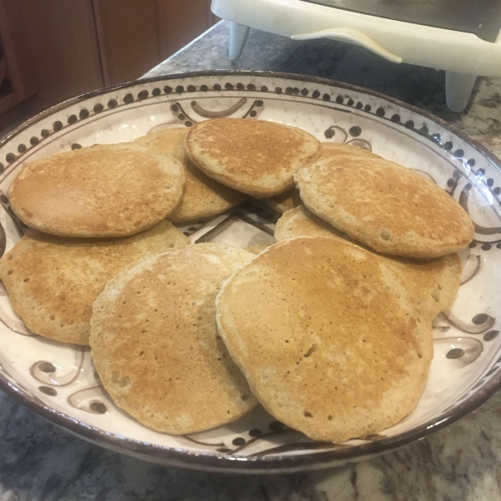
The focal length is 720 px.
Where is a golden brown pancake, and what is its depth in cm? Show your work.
Location: (328, 336)
Edge pixels: (231, 277), (422, 391)
Span in pixels = sqrt((422 - 231)^2 + (391 - 277)^2) = 222 px
Physical span ≈ 13.0 cm
Depth = focal length * physical span / span in pixels = 720 * 13.0 / 222 = 42.2 cm
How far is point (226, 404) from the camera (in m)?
0.42
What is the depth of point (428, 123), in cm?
59.5
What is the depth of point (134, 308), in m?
0.45
